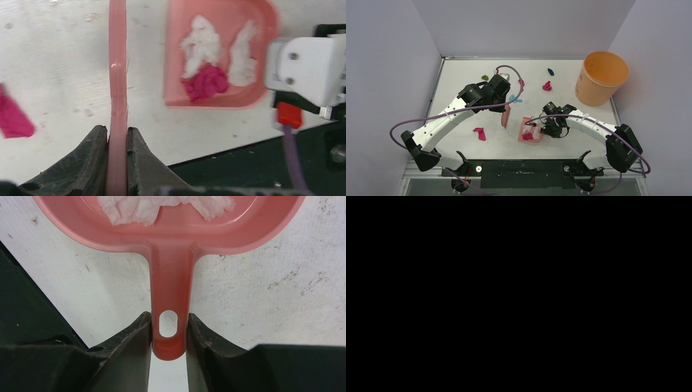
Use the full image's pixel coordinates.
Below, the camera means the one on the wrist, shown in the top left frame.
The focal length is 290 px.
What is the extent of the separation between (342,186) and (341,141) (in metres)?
0.085

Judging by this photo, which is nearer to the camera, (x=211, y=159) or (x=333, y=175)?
(x=211, y=159)

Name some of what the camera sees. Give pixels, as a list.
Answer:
- pink hand brush (117, 61)

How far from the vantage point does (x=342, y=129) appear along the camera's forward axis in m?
0.481

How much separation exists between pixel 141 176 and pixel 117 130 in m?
0.044

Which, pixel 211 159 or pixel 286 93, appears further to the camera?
pixel 211 159

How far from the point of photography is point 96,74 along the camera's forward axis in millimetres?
363

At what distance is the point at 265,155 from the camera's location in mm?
462

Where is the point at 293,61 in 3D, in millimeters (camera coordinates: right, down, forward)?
(92, -28, 239)

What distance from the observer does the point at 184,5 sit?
0.368 meters

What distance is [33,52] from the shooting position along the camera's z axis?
0.335 meters

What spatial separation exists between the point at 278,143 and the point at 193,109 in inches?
5.82

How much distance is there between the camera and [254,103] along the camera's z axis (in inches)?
16.23

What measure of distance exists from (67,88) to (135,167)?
11.81 inches

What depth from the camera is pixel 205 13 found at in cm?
37.8

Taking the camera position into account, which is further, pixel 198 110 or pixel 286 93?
pixel 198 110

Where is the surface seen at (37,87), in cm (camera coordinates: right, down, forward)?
(-17.3, -1.4, 34.8)

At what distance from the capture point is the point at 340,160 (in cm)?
49.4
